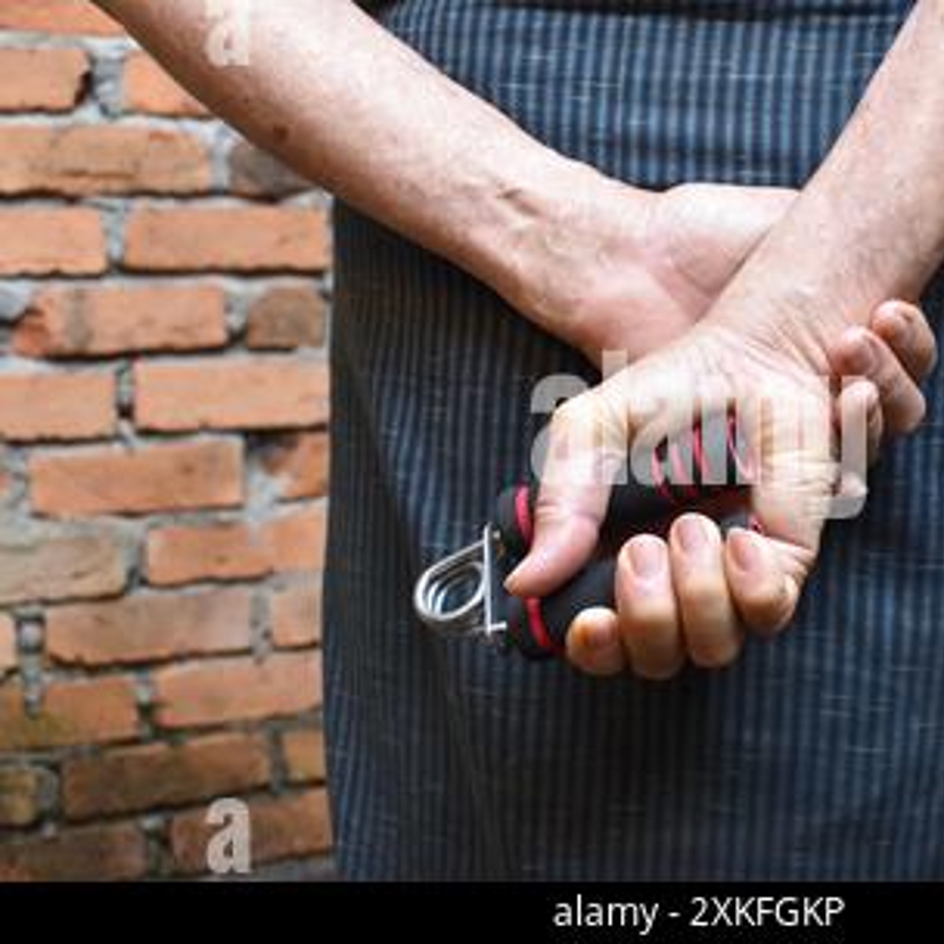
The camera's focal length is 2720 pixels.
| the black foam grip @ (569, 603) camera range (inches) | 43 |
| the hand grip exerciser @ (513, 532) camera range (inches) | 44 |
